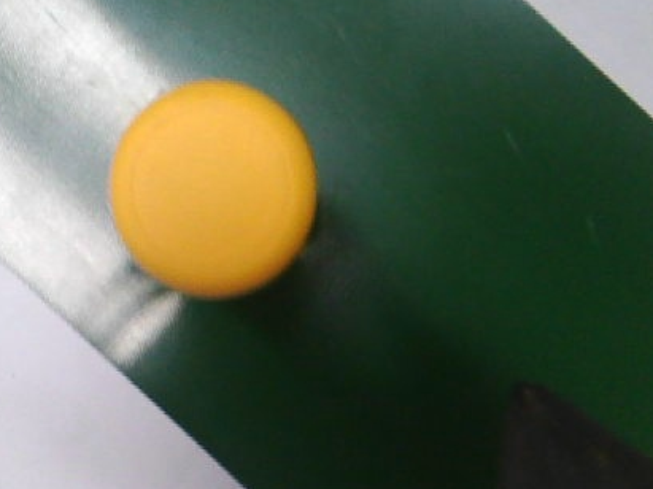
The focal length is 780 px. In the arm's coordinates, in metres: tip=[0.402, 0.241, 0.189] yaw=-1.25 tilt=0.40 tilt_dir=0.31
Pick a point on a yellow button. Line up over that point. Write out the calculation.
Yellow button: at (213, 183)
Where the gripper would land: (254, 367)
Error right in the picture ≈ -0.006 m
Error up in the picture ≈ 0.040 m
Picture right, in the arm's axes = (cos(yaw), sin(yaw)) = (cos(-1.25), sin(-1.25)) = (0.315, -0.949)
Picture up, in the arm's axes = (-sin(yaw), cos(yaw)) = (0.949, 0.315)
Move = error right × picture right + error up × picture up = -0.006 × (0.315, -0.949) + 0.040 × (0.949, 0.315) = (0.036, 0.018) m
Target = tip + move = (0.402, 0.241) + (0.036, 0.018) = (0.438, 0.259) m
Length of the move = √(0.036² + 0.018²) = 0.040 m
Lined up before the move (within 0.02 m)? 0.040 ≥ 0.02, so no
